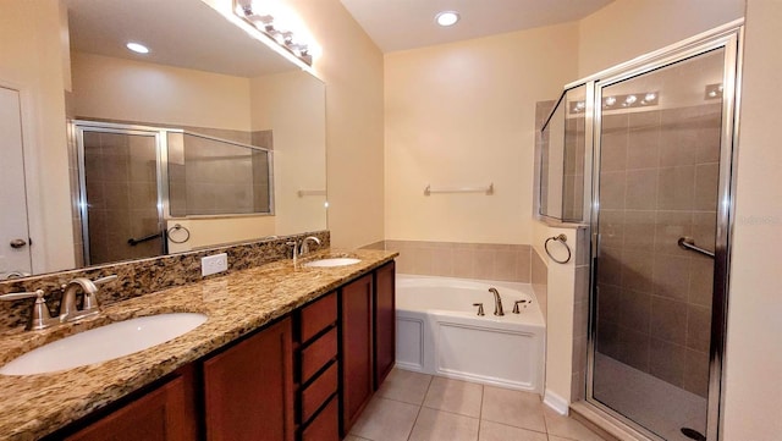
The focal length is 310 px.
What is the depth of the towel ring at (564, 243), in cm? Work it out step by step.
Edges: (560, 233), (560, 264)
Physical size ~ 18.4 cm
Size in the image = 264 - 233 = 31 px
Depth = focal length * physical size / size in the image = 310 * 18.4 / 31 = 184.0 cm
